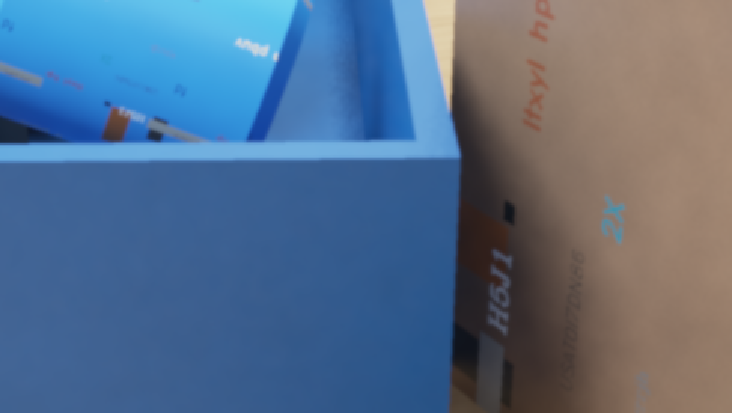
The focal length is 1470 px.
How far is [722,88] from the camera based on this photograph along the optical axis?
0.337 m

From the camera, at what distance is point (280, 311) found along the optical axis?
35.5cm

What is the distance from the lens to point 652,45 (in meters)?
0.353

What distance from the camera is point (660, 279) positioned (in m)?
0.371

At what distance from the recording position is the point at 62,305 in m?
0.351

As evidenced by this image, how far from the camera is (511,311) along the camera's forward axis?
430 millimetres

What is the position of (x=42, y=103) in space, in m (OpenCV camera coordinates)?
(-0.099, -0.032, 0.447)

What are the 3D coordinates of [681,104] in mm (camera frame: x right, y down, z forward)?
(74, -24, 350)

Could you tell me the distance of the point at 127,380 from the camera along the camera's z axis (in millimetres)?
362

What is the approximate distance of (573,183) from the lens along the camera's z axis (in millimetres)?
391

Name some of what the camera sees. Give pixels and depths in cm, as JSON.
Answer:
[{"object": "jar", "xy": [110, 18], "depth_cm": 43.5}]
